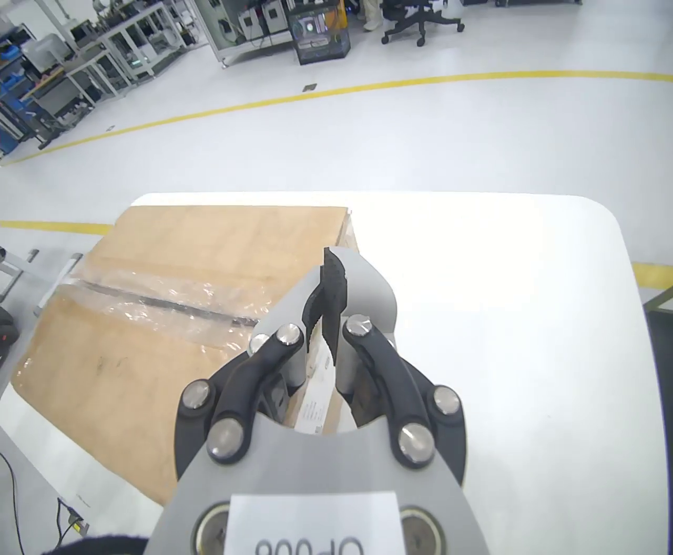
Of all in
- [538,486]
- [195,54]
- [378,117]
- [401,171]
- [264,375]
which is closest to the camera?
[264,375]

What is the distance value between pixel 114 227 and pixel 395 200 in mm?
402

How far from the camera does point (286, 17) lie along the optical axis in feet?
7.411

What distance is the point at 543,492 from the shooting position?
0.204m

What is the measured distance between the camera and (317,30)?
2.064 metres

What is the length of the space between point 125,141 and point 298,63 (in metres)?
1.936

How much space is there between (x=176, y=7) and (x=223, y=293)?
5.773 m

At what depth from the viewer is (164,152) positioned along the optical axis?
212.1cm

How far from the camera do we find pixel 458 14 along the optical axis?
2.110m

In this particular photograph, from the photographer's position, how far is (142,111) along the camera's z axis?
9.317 feet

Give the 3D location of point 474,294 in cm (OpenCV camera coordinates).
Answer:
(18.4, 3.1, 31.2)

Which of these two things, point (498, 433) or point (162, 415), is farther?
point (498, 433)

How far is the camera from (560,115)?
48.46 inches

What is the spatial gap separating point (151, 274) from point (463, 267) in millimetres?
364

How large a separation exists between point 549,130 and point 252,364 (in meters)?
1.787

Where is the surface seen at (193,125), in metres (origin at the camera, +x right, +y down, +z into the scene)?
(-1.233, -1.319, 2.244)

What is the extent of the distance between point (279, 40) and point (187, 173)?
184.7cm

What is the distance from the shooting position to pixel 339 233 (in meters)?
0.211

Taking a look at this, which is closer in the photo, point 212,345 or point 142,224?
point 212,345

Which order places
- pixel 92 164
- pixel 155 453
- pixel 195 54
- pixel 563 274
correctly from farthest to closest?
pixel 195 54, pixel 92 164, pixel 563 274, pixel 155 453

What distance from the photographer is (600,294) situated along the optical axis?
0.271m

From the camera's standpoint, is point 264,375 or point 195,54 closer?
point 264,375

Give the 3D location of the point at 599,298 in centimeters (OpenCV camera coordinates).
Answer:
(31.5, 3.3, 26.8)
